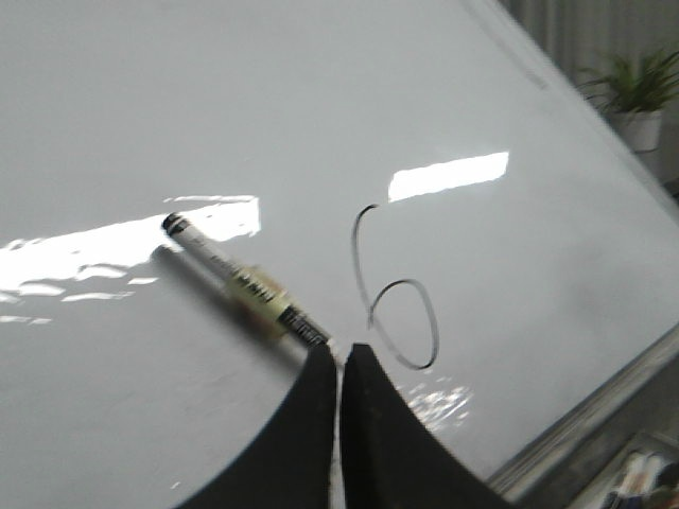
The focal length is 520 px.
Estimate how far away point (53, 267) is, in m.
0.263
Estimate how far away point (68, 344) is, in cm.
24.8
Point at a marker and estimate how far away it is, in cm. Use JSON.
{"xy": [250, 286], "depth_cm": 28.0}
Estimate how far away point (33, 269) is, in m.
0.258
